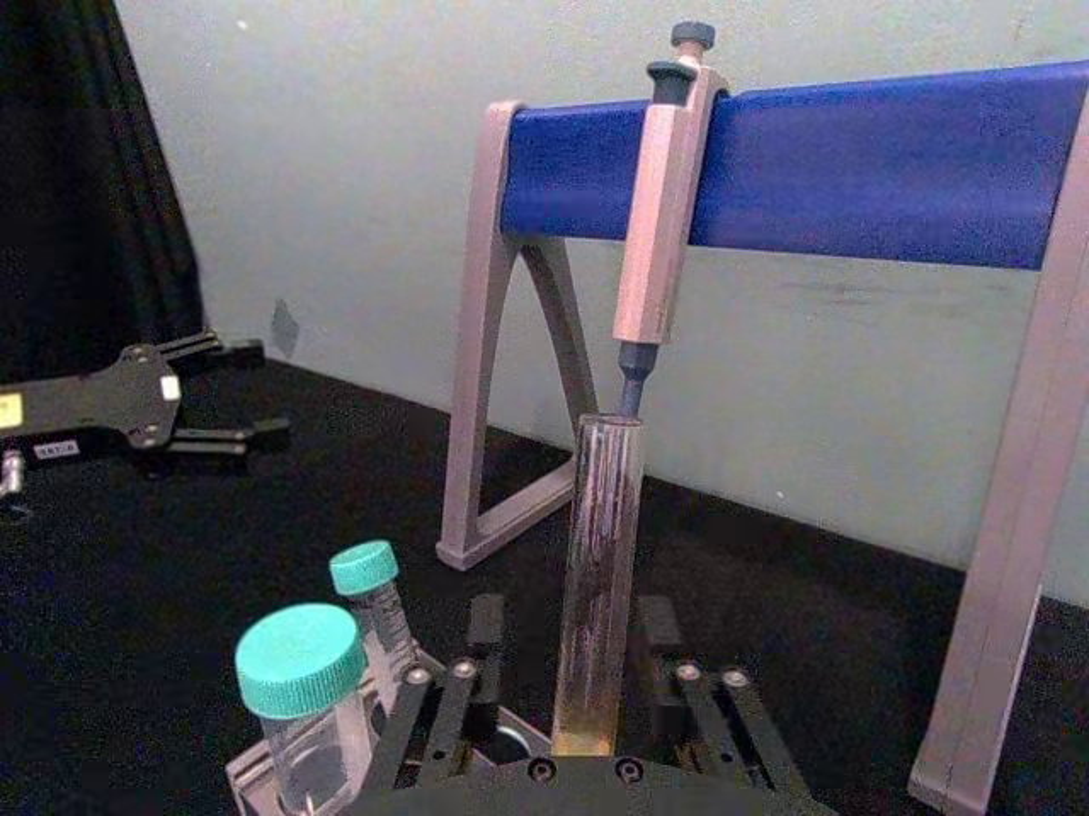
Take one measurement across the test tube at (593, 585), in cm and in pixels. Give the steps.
Real size ≈ 1.8 cm
Endpoints: (565, 583), (631, 589)
Apparent size = √((631 − 565)² + (589 − 583)²) = 66 px
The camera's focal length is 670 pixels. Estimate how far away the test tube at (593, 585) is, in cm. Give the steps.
Depth = focal length × real size ÷ apparent size = 670 × 1.8 ÷ 66 = 18.3 cm
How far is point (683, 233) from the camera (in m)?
0.30
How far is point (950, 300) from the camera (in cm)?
35.8
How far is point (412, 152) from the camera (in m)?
0.59
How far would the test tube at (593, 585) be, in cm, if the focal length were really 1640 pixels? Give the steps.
Depth = focal length × real size ÷ apparent size = 1640 × 1.8 ÷ 66 = 44.7 cm
